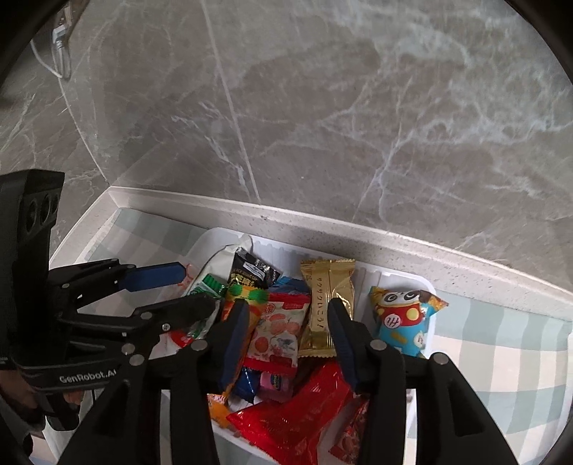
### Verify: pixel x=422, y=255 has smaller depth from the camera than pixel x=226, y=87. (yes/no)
no

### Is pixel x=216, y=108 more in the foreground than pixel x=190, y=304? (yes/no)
no

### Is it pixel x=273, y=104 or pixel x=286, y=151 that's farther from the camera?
Farther: pixel x=286, y=151

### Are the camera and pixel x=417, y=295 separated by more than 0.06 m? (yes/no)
yes

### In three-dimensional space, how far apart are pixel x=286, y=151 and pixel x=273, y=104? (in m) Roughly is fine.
Around 0.04 m.

